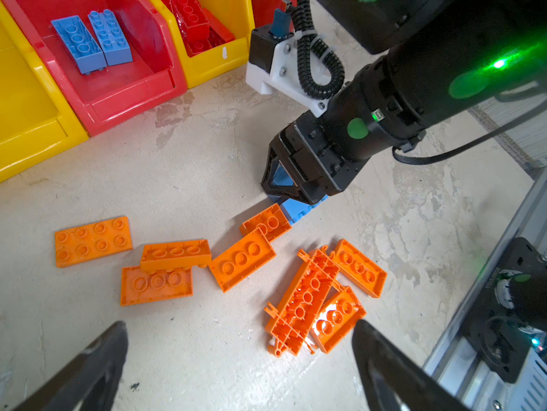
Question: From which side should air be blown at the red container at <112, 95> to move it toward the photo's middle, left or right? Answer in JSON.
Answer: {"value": "left"}

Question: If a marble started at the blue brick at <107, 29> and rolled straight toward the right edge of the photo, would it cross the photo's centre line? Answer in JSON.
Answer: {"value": "yes"}

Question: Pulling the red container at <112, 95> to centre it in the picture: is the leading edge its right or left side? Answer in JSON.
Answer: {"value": "right"}

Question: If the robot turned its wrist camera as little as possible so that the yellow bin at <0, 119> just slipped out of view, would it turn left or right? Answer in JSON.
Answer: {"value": "right"}

